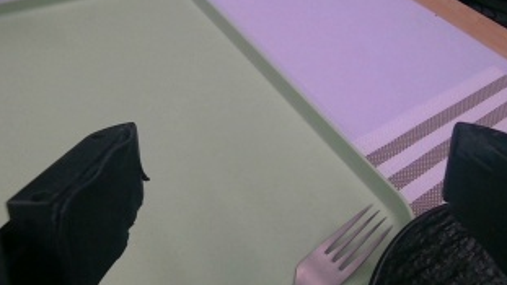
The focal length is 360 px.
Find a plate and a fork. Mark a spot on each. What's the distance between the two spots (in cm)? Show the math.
Plate: at (437, 277), depth ≈ 19.5 cm
Fork: at (331, 258), depth ≈ 20.9 cm
Difference in the image plane ≈ 5.6 cm
Depth difference = 20.9 - 19.5 = 1.4 cm
Total distance = sqrt(difference in the image plane^2 + depth difference^2) = sqrt(5.6^2 + 1.4^2) = 5.8 cm
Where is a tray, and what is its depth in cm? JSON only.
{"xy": [38, 69], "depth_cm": 29.4}
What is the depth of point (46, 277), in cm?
6.1
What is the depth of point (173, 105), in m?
0.281
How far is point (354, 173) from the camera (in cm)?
25.0
